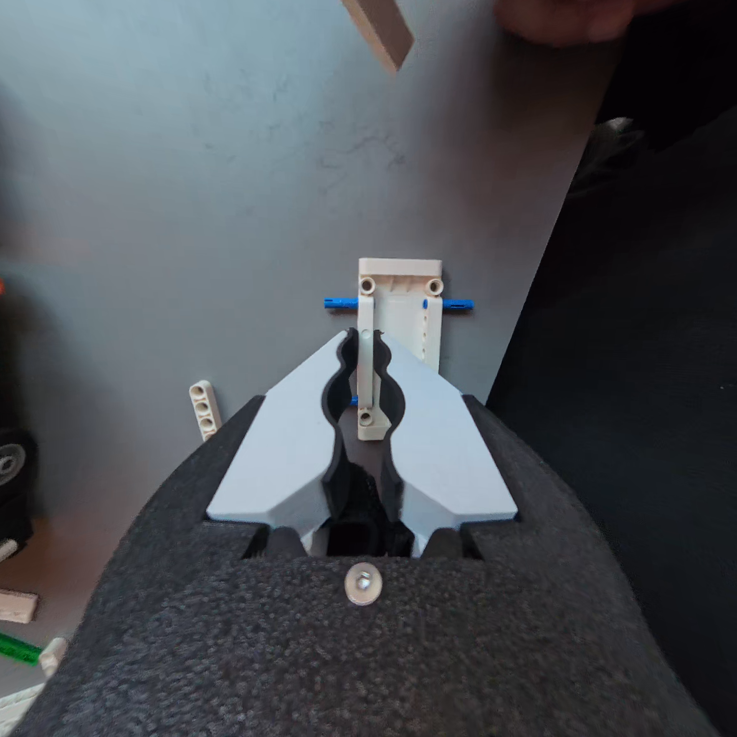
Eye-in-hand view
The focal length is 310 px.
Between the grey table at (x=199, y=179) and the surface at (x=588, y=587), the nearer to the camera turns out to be the surface at (x=588, y=587).
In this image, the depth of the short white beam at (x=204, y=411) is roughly 14.8 centimetres.
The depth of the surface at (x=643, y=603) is 11.4 centimetres.
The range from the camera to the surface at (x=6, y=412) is 14.3 centimetres.
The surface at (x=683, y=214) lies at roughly 13.5 centimetres from the camera.
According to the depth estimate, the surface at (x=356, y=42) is 12.8 centimetres from the camera.
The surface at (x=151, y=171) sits 13.0 centimetres from the camera.
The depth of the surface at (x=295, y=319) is 14.9 centimetres.
